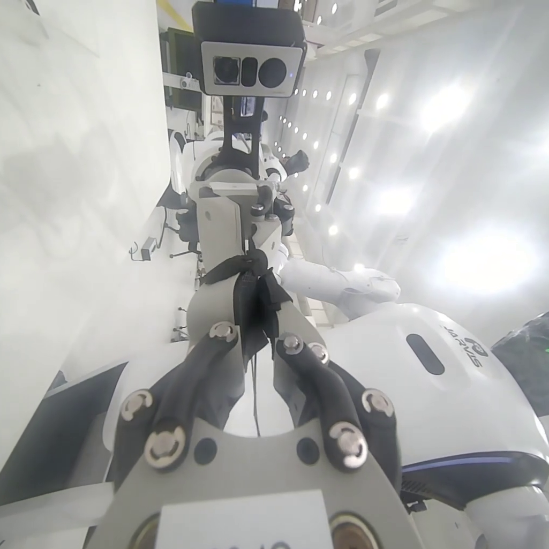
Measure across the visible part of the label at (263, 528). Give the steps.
Physical span ≈ 3.3 cm
Opposite edges: (159, 528), (329, 528)
Span in the image = 329 - 159 = 170 px
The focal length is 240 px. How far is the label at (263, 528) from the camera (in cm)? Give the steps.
Distance = focal length × physical span / span in the image = 240 × 3.3 / 170 = 4.7 cm
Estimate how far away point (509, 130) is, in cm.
337.3
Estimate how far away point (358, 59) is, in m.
5.036
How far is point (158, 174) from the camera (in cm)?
55.0
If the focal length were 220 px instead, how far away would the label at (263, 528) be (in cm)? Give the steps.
Distance = focal length × physical span / span in the image = 220 × 3.3 / 170 = 4.3 cm
